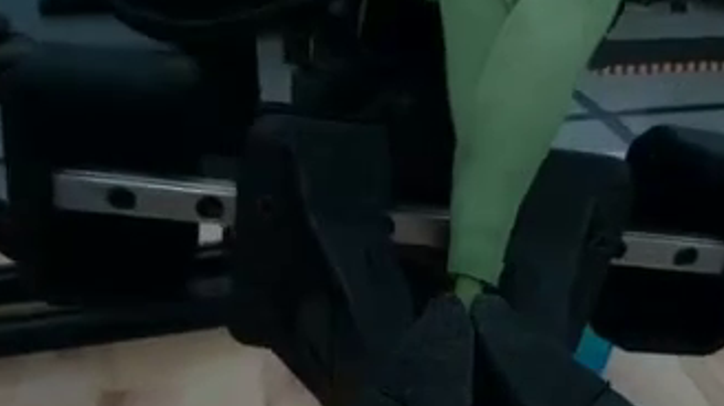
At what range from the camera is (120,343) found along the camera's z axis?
0.455 meters

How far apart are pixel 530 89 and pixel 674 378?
355 millimetres

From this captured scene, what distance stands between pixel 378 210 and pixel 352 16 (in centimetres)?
6.0

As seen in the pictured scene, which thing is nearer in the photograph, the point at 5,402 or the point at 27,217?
the point at 27,217

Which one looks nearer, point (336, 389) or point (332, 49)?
point (336, 389)

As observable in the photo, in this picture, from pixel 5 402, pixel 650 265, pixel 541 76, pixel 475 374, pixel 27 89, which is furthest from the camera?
pixel 5 402

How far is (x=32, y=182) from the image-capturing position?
16.5 centimetres

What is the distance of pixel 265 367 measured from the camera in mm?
435

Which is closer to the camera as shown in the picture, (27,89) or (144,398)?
(27,89)

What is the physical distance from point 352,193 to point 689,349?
109mm

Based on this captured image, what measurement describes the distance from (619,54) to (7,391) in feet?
11.304

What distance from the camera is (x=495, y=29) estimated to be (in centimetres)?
13.9

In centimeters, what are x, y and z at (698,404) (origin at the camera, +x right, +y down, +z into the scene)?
(19.5, 11.7, 40.4)

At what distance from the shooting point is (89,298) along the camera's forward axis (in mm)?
180

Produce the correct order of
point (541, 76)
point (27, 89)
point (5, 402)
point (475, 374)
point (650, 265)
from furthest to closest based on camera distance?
point (5, 402) → point (650, 265) → point (27, 89) → point (541, 76) → point (475, 374)

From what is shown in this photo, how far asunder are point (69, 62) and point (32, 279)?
0.053m

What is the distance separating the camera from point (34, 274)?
174 millimetres

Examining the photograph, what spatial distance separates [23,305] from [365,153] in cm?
39.4

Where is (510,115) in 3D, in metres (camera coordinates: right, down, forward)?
(0.027, -0.016, 0.131)

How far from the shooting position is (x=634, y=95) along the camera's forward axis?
2959 millimetres

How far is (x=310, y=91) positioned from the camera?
0.602 ft

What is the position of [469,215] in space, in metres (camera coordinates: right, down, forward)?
(0.020, 0.002, 0.131)

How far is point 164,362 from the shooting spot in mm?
439
